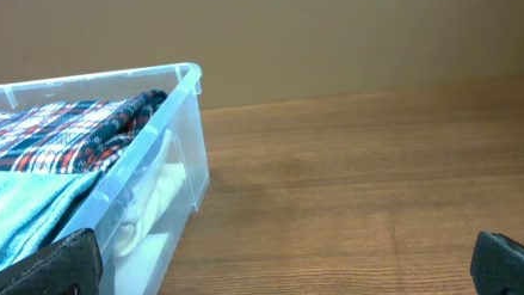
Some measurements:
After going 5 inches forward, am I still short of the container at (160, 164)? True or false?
True
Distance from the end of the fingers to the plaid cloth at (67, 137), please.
293 millimeters
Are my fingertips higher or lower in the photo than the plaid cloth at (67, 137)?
Lower
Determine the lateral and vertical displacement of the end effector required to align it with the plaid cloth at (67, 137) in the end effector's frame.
Left by 190 millimeters, down by 84 millimeters
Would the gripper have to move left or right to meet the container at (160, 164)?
Left
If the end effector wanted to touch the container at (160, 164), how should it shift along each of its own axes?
Left by 111 millimeters, down by 101 millimeters, forward by 194 millimeters
